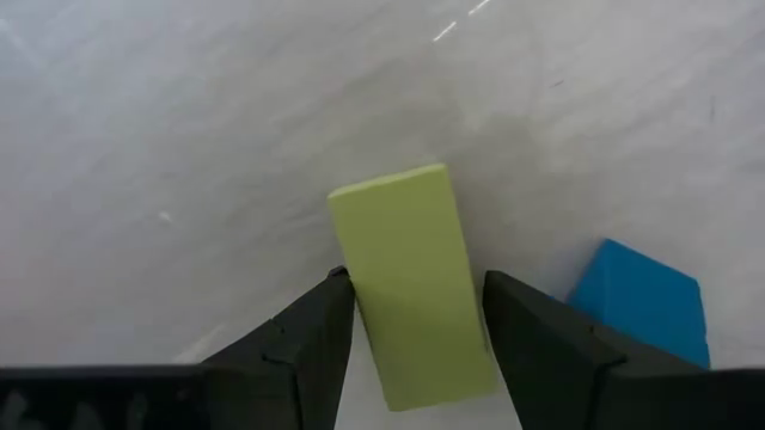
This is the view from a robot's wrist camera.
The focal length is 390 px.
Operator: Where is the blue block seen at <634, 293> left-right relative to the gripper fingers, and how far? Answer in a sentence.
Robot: The arm's lateral step to align the jaws with the blue block seen at <634, 293> is 51 millimeters to the right.
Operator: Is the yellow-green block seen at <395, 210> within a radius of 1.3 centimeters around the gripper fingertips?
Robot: no
